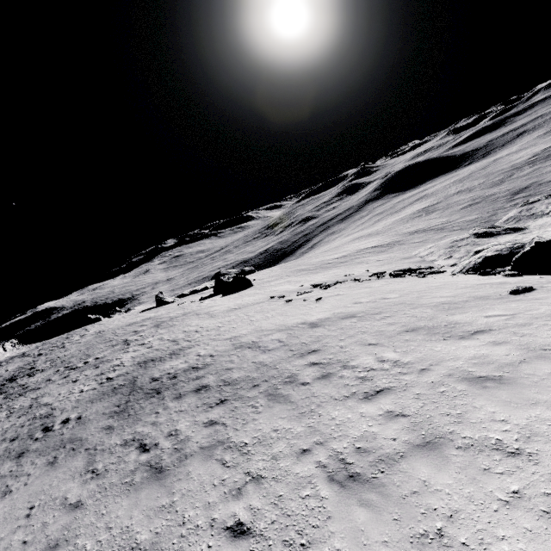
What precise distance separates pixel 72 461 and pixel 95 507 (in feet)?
12.5

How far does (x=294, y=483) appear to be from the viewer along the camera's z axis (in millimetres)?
5906

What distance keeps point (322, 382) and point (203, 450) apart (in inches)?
163

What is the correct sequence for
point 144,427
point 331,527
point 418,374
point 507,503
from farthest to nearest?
point 144,427 → point 418,374 → point 331,527 → point 507,503

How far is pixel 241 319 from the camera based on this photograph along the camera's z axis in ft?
67.0

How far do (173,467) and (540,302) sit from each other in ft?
44.3

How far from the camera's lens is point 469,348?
834cm

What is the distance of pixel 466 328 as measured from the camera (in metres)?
9.72

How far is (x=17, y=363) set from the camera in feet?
125

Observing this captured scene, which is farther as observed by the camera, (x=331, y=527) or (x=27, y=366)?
(x=27, y=366)

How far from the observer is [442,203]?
224 feet

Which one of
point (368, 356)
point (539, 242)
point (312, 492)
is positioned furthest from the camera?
point (539, 242)

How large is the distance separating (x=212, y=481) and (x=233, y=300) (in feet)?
82.2

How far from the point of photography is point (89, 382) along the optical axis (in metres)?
18.5

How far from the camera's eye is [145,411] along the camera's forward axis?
38.8 feet

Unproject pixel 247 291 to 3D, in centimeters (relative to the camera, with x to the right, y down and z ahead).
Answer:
(-374, 213, 3684)

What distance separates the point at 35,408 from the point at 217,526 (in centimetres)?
1920

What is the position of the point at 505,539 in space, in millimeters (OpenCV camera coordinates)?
(3132, 3588, 3746)

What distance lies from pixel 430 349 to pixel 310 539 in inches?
258

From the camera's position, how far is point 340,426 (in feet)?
23.0

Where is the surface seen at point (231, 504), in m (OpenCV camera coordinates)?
(-0.97, 5.00, 6.03)

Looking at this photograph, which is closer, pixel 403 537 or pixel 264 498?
pixel 403 537
